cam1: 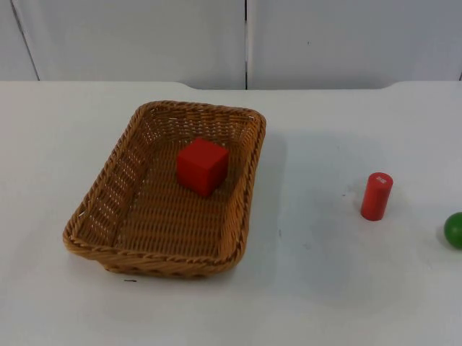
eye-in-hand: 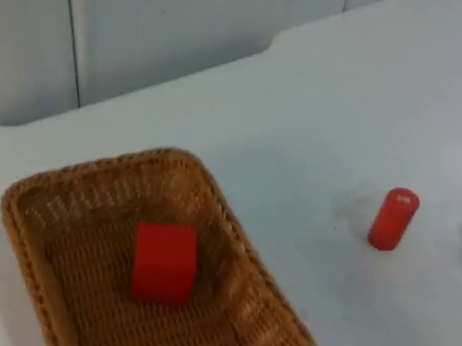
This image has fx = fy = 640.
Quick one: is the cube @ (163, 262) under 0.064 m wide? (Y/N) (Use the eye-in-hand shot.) Y
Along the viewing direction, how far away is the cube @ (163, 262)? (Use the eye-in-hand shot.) 0.513 m
